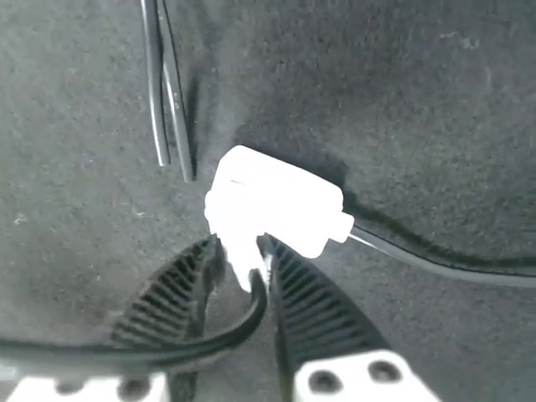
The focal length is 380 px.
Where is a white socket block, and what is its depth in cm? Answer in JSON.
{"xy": [280, 202], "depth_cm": 14.4}
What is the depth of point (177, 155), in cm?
15.9
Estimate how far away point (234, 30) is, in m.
0.134
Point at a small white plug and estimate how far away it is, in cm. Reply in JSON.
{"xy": [241, 266], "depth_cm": 13.1}
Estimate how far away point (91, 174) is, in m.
0.170
